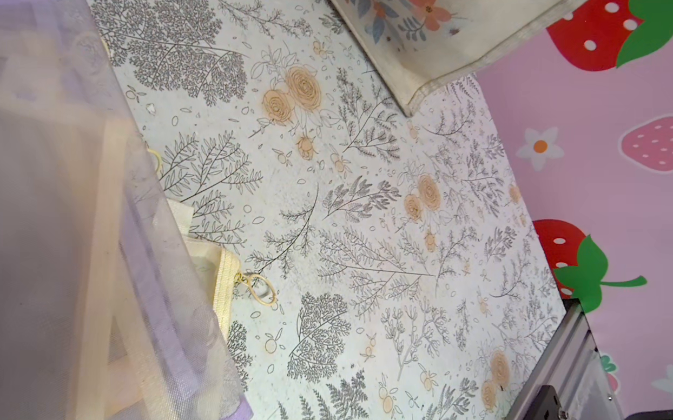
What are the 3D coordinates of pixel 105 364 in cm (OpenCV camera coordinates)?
(-11.8, 7.4, 16.5)

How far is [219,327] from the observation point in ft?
0.698

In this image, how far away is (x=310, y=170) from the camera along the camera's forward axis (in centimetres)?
30.5

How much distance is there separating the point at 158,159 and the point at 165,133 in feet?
0.063

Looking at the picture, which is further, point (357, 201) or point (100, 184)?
point (357, 201)

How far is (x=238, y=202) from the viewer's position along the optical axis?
0.818 feet

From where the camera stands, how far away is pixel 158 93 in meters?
0.230

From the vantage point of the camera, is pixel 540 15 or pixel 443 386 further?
pixel 443 386

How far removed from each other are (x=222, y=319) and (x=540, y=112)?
1.828 ft

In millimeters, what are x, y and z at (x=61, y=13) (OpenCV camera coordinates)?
(-163, -109, 201)

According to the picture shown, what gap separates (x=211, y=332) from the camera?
0.684 feet

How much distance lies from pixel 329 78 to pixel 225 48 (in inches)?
4.22

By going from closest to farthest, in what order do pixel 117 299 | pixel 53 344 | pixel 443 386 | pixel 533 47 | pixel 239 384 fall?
pixel 53 344 → pixel 117 299 → pixel 239 384 → pixel 443 386 → pixel 533 47

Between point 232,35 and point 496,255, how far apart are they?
386 millimetres

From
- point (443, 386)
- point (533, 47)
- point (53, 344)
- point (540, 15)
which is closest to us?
point (53, 344)

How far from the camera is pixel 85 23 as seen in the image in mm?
210

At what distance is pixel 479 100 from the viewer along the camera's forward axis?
0.568 m

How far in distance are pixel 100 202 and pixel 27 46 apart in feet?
0.294

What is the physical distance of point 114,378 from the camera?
16.6 centimetres

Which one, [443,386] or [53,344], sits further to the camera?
[443,386]

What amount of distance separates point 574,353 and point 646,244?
6.59 inches

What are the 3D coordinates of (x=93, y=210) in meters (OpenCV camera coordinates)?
(-0.133, 0.000, 0.182)

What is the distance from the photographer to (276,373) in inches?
9.12
